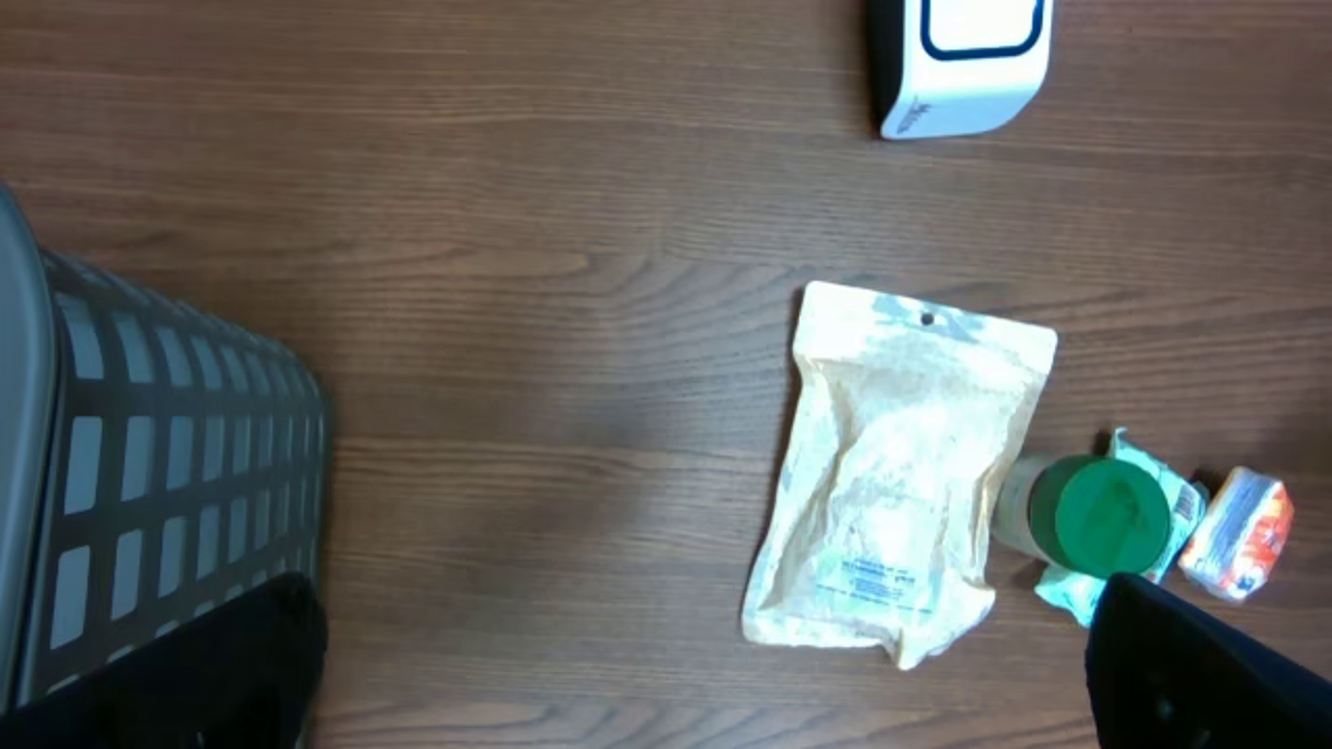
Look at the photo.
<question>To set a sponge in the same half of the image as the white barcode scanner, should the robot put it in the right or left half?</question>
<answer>right</answer>
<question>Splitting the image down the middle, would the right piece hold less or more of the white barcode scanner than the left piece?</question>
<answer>more</answer>
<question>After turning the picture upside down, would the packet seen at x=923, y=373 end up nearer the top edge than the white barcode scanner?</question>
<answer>yes</answer>
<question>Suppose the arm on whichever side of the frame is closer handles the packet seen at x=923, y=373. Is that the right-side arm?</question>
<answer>yes</answer>
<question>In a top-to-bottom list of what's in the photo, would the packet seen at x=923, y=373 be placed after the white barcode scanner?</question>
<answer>yes</answer>
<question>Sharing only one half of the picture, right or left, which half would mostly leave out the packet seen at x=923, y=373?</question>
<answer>left</answer>
